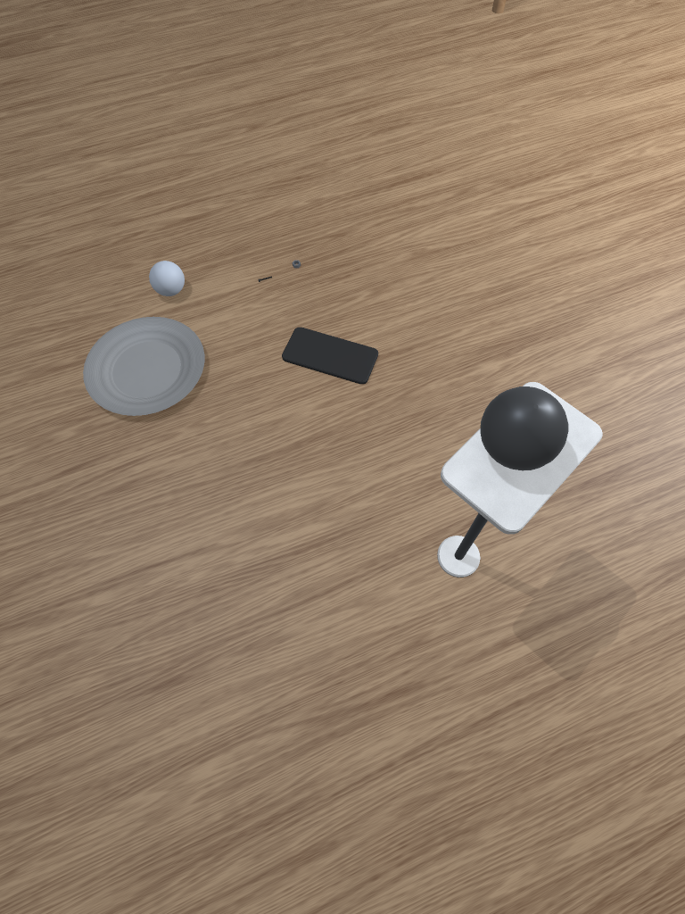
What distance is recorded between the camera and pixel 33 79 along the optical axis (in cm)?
124.4

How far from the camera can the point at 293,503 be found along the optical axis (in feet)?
2.599

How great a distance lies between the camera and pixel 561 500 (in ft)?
2.598

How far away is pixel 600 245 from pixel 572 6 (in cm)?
79.7

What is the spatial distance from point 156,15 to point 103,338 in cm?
98.6

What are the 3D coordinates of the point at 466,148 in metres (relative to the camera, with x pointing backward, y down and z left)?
(-1.131, -0.619, -0.250)

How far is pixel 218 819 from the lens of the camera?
24.61 inches

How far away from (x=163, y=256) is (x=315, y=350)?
1.145ft

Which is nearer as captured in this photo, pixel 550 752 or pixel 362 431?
pixel 550 752

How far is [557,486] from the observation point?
46.2 centimetres

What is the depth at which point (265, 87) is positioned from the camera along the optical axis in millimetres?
1225

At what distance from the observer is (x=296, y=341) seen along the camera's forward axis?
35.77 inches

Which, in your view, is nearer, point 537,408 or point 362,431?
point 537,408

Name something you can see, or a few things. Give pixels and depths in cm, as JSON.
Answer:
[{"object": "ball", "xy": [167, 278], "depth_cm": 91.8}]

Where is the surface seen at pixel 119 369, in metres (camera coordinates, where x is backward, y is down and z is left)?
(-0.892, -0.139, 0.353)

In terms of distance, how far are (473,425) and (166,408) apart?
1.514 feet

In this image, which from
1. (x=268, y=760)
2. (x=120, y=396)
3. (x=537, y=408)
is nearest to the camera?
(x=537, y=408)

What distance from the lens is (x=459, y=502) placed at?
0.791 meters
